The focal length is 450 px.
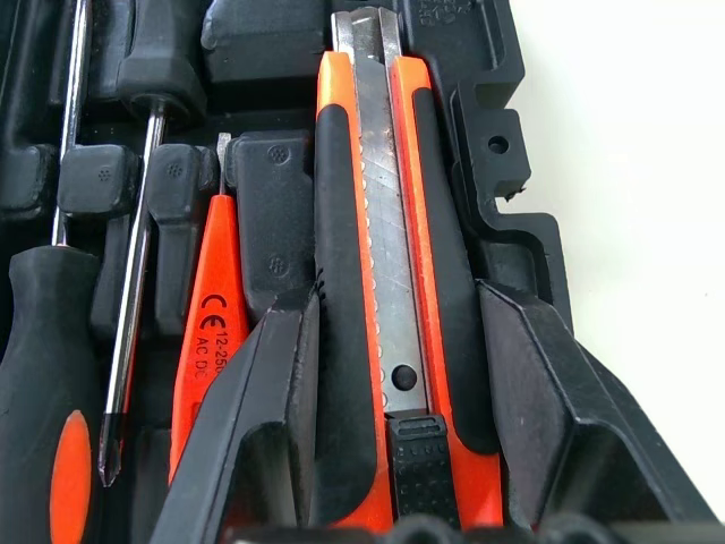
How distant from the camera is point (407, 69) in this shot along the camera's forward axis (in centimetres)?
11.3

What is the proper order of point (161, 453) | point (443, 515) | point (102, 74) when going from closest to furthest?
point (443, 515) → point (161, 453) → point (102, 74)

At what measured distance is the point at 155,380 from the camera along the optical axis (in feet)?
0.355

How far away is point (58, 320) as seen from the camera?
0.338 feet

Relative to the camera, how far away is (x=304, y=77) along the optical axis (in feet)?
0.408

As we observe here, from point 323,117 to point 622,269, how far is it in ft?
0.300

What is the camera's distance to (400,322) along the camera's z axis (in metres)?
0.092

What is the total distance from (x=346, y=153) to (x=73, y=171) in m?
0.070

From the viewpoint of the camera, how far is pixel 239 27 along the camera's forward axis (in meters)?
0.120

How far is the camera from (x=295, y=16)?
0.121 meters

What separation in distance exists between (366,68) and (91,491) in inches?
4.70

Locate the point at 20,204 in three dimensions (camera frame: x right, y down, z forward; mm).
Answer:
(-86, -17, 111)

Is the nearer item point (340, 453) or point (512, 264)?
point (340, 453)

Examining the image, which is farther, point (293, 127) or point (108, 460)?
point (293, 127)

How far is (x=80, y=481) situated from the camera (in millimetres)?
95

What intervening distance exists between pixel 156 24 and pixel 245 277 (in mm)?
75

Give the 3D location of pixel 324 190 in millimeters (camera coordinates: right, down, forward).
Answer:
(-9, -19, 102)

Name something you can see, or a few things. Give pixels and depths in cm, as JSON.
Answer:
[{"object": "utility knife", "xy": [380, 283], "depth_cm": 9.3}]
